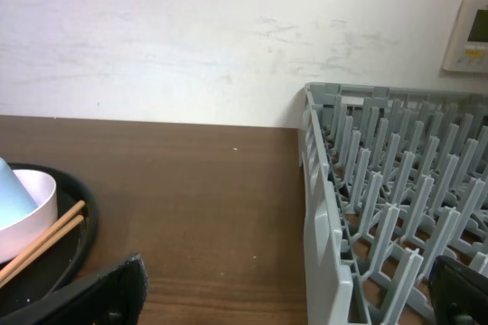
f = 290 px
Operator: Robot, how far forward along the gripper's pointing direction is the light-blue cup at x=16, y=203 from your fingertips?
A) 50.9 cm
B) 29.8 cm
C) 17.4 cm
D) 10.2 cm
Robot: C
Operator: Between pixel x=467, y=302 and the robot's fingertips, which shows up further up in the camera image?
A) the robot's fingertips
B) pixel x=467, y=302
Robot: A
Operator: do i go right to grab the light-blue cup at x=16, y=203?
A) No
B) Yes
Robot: A
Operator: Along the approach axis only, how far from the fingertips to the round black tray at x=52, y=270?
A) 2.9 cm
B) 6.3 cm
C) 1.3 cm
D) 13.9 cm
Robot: D
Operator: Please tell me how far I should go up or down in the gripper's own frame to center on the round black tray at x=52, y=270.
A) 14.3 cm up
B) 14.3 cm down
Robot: B
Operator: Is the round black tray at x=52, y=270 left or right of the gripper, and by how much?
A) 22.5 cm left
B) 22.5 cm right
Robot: A
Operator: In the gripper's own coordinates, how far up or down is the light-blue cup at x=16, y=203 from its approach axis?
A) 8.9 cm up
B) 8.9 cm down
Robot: B
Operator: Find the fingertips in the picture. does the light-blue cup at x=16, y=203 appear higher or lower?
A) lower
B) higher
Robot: B
